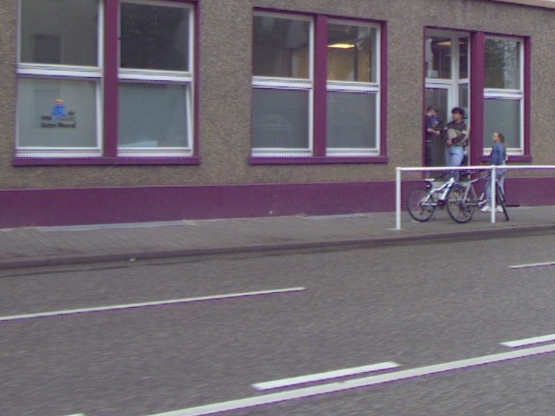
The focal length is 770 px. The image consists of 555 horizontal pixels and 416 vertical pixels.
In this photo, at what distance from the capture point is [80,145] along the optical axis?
12.4 metres

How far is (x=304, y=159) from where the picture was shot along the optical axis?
14289 millimetres

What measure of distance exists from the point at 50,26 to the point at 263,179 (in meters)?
6.31

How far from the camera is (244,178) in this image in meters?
13.7

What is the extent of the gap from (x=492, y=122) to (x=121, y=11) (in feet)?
27.3

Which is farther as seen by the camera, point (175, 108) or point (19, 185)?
point (175, 108)

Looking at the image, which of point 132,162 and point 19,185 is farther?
point 132,162

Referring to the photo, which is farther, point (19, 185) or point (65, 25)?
point (65, 25)

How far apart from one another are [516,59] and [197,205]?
27.6 feet

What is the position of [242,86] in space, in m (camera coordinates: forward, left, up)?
(13.49, 0.63, 2.08)

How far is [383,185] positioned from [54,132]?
637 cm

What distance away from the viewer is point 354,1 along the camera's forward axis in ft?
47.6

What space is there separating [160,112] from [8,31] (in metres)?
2.81

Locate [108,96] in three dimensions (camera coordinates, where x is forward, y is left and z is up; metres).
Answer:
(12.40, 2.73, 1.73)

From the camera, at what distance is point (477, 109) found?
16.3 m

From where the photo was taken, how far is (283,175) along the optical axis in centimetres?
1416

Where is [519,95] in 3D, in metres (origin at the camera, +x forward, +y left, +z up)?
(17.14, -5.51, 2.45)

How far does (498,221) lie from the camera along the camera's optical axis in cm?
1351

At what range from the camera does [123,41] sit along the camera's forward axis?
17.3 metres

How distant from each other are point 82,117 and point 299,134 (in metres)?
4.12

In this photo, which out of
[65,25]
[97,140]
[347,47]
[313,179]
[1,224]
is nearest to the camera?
[1,224]

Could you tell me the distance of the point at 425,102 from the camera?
52.3 feet

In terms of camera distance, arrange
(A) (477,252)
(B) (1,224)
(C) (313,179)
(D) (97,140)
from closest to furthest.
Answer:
(A) (477,252) < (B) (1,224) < (D) (97,140) < (C) (313,179)
